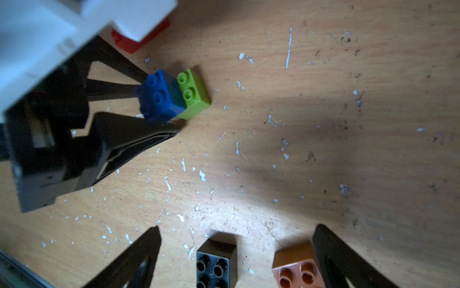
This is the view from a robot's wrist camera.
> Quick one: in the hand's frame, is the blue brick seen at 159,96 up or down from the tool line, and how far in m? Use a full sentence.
For the arm to point straight at the blue brick seen at 159,96, its up/down shift in the gripper's own frame is 0.060m up.
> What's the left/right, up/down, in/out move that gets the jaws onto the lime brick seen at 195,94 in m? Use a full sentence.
The arm brings its fingertips to the lime brick seen at 195,94 by translating the gripper 0.034m to the left, 0.060m up and 0.084m forward.
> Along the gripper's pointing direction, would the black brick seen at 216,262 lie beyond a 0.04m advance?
no
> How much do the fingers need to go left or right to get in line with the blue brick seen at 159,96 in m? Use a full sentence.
The lateral move that lines the hand up with the blue brick seen at 159,96 is 0.063m to the left.
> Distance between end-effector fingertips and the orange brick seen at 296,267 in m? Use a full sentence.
The orange brick seen at 296,267 lies roughly 0.057m from the fingertips.
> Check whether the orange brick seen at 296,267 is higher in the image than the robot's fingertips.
No.
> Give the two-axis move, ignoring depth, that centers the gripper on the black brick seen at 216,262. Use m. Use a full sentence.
The alignment correction needed for the black brick seen at 216,262 in the gripper's frame is 0.014m to the left and 0.054m down.
